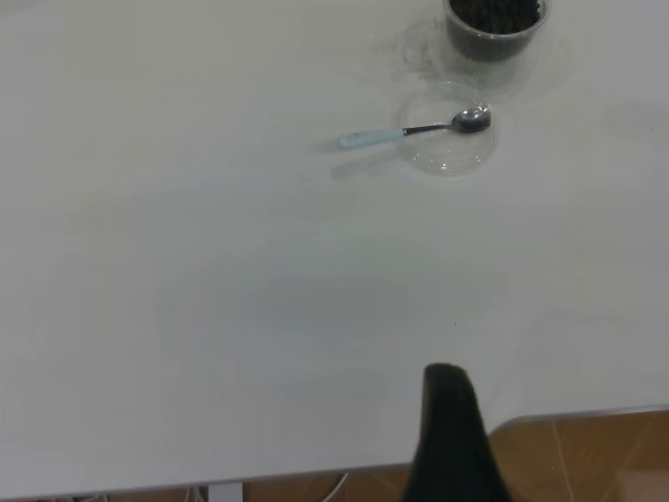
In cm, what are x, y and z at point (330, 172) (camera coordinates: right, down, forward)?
(-0.3, -6.6, 54.5)

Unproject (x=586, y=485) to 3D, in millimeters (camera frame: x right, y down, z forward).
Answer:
(447, 417, 1159)

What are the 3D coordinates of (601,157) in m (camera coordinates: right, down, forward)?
(0.222, -0.078, 0.547)

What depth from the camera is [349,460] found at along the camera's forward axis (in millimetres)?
446

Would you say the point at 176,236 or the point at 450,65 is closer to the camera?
the point at 176,236

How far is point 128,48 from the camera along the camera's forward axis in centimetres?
60.6

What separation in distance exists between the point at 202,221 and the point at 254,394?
0.488 ft

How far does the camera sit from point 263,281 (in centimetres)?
50.3

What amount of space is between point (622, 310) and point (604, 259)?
0.140 feet

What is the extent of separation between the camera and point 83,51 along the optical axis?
605 millimetres

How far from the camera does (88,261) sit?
0.51m

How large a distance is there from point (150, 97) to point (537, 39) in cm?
35.3

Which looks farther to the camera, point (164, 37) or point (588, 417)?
point (164, 37)

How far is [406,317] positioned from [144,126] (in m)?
0.28

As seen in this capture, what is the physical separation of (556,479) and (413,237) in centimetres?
83.9

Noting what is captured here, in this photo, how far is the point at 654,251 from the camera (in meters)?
0.51

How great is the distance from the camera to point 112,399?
467mm

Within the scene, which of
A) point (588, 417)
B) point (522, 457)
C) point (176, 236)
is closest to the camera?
point (588, 417)

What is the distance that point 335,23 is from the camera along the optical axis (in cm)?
61.6

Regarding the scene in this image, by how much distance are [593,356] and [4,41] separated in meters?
0.58

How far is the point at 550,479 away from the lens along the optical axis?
1.16m

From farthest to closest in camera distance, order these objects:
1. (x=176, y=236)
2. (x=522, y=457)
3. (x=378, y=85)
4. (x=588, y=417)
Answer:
(x=522, y=457), (x=378, y=85), (x=176, y=236), (x=588, y=417)
